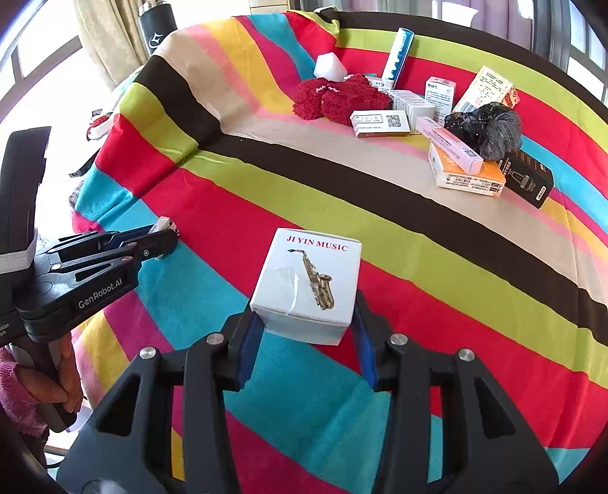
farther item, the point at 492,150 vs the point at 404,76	point at 404,76
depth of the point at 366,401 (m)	0.099
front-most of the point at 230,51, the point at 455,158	point at 455,158
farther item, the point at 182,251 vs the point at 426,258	point at 182,251
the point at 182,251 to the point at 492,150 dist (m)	0.292
